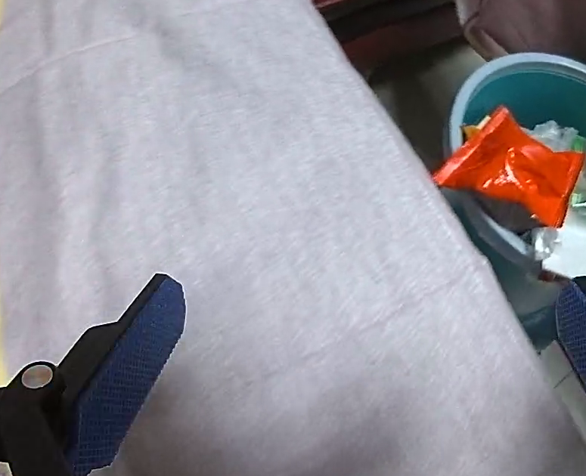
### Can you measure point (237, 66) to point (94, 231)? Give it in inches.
Approx. 5.5 in.

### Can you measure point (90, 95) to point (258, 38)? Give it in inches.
Approx. 4.9 in.

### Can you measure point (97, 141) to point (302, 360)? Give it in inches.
Approx. 7.0 in.

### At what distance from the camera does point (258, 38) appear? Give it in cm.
Approx. 30.2 cm.

